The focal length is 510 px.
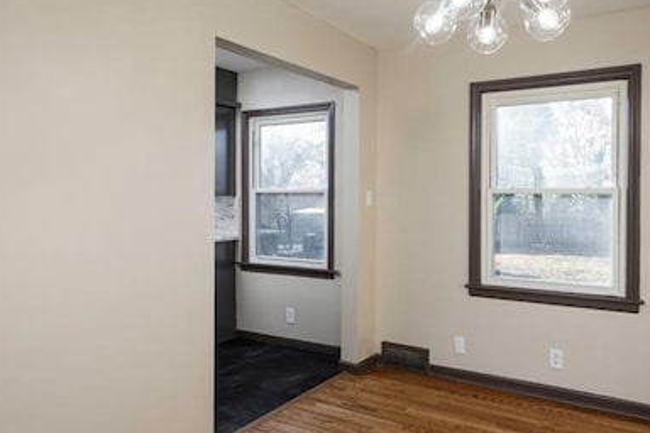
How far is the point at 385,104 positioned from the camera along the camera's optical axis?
418 cm

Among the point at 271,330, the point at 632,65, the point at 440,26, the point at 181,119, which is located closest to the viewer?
the point at 440,26

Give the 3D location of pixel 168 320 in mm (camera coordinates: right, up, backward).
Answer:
(-762, -511, -2595)

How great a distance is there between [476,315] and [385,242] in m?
0.95

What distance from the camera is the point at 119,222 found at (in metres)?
2.34

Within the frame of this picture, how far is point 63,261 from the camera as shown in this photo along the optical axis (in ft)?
7.03

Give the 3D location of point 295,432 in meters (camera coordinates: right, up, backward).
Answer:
(-0.16, -1.29, -3.10)

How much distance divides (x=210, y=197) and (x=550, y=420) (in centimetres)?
251

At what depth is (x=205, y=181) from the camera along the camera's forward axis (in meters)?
2.76

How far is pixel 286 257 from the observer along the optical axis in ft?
16.3

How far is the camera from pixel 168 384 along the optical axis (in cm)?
260

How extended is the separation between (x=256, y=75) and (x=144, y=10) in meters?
2.63

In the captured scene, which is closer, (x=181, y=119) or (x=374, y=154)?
(x=181, y=119)

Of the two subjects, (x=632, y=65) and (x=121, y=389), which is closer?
(x=121, y=389)

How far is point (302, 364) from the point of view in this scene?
14.4ft

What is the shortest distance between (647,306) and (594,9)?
196 cm

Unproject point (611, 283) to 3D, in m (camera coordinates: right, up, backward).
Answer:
(1.93, -0.45, -3.25)

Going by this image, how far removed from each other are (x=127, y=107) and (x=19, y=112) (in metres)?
0.46

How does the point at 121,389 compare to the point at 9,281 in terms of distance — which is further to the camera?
the point at 121,389

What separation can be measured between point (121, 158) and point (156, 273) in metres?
0.57

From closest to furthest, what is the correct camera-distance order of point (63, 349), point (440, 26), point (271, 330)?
1. point (440, 26)
2. point (63, 349)
3. point (271, 330)

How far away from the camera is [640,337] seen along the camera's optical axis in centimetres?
313

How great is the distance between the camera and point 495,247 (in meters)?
3.70
